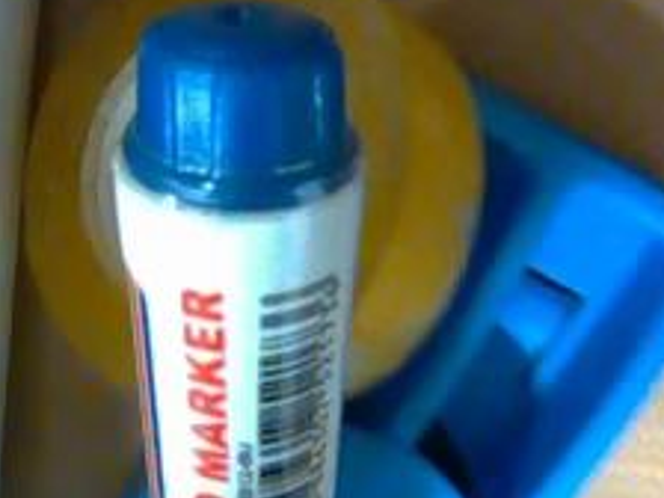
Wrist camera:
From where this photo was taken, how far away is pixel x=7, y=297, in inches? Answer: It's about 5.5 inches away.
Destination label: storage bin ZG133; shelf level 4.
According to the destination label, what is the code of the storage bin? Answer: ZG133
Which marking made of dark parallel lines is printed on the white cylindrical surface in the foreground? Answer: A barcode
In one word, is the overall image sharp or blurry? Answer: Blurry
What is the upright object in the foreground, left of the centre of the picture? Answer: A marker pen
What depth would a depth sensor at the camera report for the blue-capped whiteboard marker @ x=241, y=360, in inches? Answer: Close to 2.4 inches.
